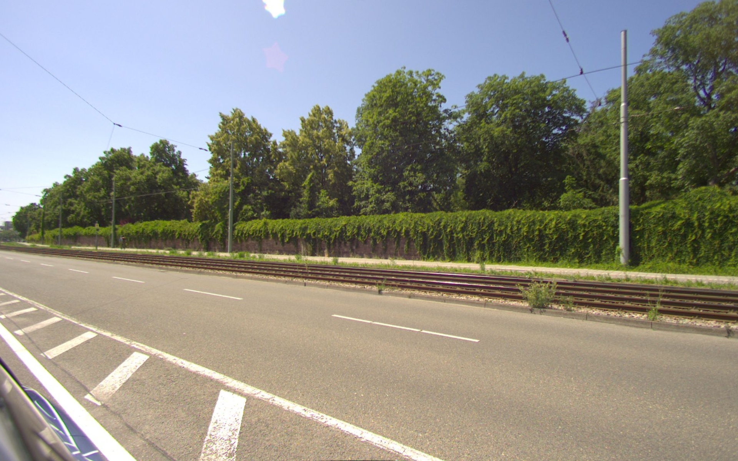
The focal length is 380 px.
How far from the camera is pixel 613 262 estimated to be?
17.3m

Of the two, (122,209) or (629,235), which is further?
(122,209)

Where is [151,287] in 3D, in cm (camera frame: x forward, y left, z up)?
(1178, 650, -174)

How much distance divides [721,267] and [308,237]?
23902mm

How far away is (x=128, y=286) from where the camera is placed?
12.3 metres

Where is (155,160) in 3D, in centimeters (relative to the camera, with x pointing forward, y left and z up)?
(6528, 3533, 1146)

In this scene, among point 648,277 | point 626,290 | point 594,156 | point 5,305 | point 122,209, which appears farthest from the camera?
point 122,209

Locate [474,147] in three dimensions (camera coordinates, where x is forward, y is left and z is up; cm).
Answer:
(2943, -854, 612)

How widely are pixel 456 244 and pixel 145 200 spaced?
173 feet

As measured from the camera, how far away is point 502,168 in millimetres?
26851

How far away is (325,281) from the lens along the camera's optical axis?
14151 mm

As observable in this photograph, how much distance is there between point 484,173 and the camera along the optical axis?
86.4ft

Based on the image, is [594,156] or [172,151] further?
[172,151]

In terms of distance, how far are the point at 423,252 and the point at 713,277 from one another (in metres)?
13.3

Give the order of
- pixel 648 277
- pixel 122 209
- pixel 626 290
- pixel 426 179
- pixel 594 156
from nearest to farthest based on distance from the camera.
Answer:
pixel 626 290 < pixel 648 277 < pixel 426 179 < pixel 594 156 < pixel 122 209

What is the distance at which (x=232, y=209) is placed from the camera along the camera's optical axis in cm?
3777

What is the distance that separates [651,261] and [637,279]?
464cm

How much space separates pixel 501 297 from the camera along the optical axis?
10.1 m

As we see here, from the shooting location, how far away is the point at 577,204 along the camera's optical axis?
72.7 feet

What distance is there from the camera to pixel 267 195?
3936 cm

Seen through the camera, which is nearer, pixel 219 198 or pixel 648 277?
pixel 648 277

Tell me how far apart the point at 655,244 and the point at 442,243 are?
10.2m

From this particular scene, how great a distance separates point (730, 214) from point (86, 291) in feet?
74.1
